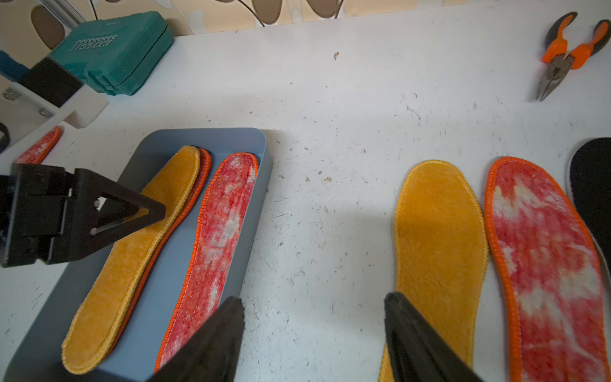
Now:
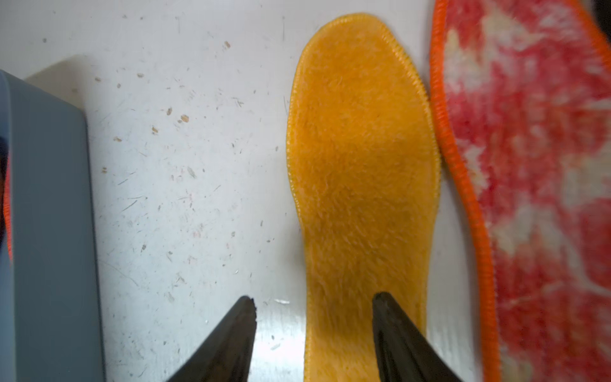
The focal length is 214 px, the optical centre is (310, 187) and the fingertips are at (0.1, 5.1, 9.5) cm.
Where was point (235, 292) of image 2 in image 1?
[339, 291]
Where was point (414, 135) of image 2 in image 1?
[473, 231]
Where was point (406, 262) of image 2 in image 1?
[463, 301]
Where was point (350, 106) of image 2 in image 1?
[437, 205]
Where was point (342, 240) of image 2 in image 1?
[424, 277]
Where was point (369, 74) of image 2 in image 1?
[450, 192]
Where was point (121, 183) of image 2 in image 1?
[276, 201]
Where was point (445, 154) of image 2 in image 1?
[491, 246]
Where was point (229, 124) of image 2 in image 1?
[357, 191]
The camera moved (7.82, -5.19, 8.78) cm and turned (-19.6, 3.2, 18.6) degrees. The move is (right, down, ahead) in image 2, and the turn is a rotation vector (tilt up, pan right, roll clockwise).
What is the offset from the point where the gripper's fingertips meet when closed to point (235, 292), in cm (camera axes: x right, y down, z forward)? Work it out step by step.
Same point in image 1: (339, 291)
Lens distortion: small
Corrected for the turn = (339, 291) rotated by (19.6, -3.2, -18.6) degrees = (342, 200)
Shift in x = 342 - 235 = 107 px
Pixels from centre = 342 - 310 = 32 px
Depth = (focal length * move right - pixels from centre * move ahead) / shift = (214 * 7.82 - 32 * 8.78) / 107 = (1673.48 - 280.96) / 107 = 1392.52 / 107 = 13.0 cm
Right of the camera ~ -4.6 cm
Down from the camera ~ 6.0 cm
Offset = (right, down, depth) - fingertips = (-4.6, 6.0, 13.0) - (0.1, 5.1, 9.5) = (-4.7, 0.9, 3.5) cm
Would closing now pinch that exact spot? no
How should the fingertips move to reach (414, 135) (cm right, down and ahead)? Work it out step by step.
Same point in image 1: (473, 231)
Lens distortion: small
Corrected for the turn = (473, 231) rotated by (19.6, -3.2, -18.6) degrees = (453, 106)
Shift in x = 453 - 414 = 39 px
Pixels from centre = 453 - 310 = 143 px
Depth = (focal length * move right - pixels from centre * move ahead) / shift = (214 * 7.82 - 143 * 8.78) / 39 = (1673.48 - 1255.54) / 39 = 417.94 / 39 = 10.7 cm
Right of the camera ~ 5.2 cm
Down from the camera ~ -2.3 cm
Offset = (right, down, depth) - fingertips = (5.2, -2.3, 10.7) - (0.1, 5.1, 9.5) = (5.1, -7.4, 1.2) cm
Would closing now pinch that exact spot? no
